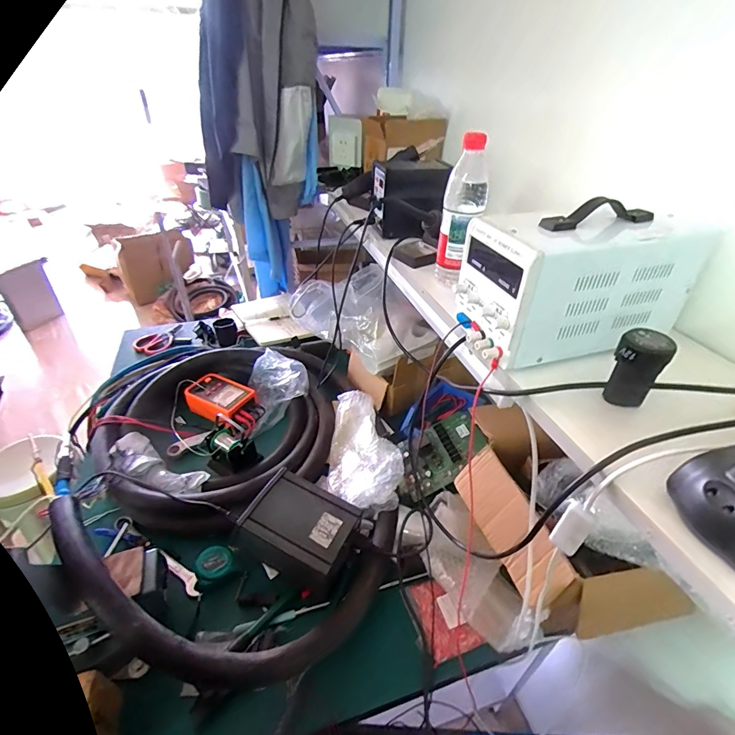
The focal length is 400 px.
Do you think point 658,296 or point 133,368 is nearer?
point 658,296

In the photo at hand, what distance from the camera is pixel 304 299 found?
1010 millimetres

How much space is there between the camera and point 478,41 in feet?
3.325

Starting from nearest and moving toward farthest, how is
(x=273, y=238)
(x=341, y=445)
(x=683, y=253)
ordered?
(x=683, y=253), (x=341, y=445), (x=273, y=238)

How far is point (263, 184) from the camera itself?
48.52 inches

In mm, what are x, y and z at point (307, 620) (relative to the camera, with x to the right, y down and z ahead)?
(-99, 415, 659)

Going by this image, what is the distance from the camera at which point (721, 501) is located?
29.8 cm

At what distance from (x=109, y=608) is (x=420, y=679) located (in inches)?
17.74

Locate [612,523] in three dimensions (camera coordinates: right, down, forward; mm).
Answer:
(342, 218, 561)

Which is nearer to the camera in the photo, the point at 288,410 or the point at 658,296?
the point at 658,296

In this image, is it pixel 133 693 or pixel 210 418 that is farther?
pixel 210 418

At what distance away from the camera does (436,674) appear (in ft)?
1.997

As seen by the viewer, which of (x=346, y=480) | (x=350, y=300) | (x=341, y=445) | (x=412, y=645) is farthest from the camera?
(x=350, y=300)

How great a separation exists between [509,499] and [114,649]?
2.048 feet

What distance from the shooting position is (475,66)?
1.044 meters

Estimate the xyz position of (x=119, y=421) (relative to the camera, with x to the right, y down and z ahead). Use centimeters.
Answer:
(-57.1, 12.3, 92.4)

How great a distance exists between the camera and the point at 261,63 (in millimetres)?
1059

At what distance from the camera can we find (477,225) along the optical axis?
18.87 inches

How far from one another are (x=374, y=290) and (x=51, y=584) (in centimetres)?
80.5

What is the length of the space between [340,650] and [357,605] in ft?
0.227

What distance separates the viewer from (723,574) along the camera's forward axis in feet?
0.969

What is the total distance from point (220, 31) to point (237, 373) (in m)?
0.882

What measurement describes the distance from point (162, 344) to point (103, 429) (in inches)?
19.23
